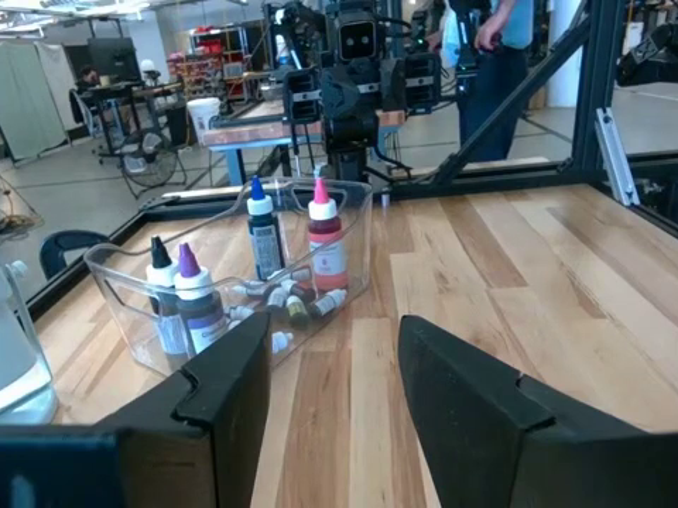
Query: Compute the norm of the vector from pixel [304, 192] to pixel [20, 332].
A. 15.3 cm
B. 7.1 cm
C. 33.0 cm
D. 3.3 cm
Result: C.
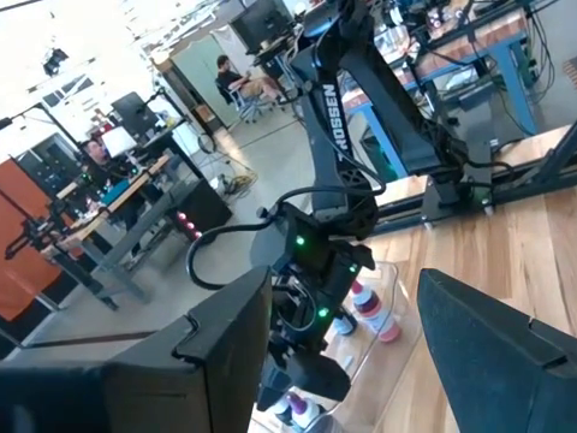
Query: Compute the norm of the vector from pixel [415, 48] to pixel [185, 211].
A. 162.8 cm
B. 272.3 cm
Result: B.
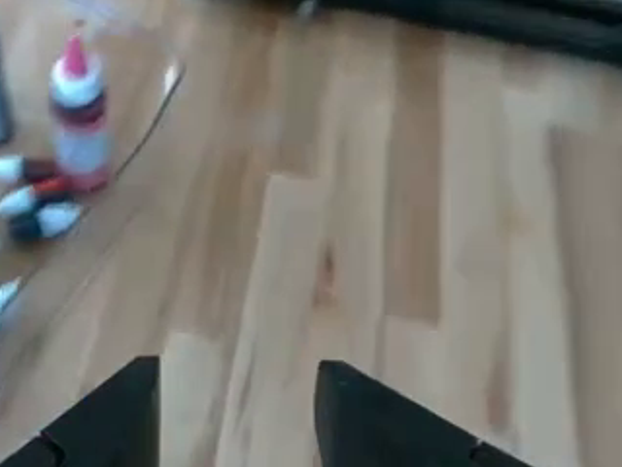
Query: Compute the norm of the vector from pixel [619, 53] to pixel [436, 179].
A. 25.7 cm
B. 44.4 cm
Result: A.
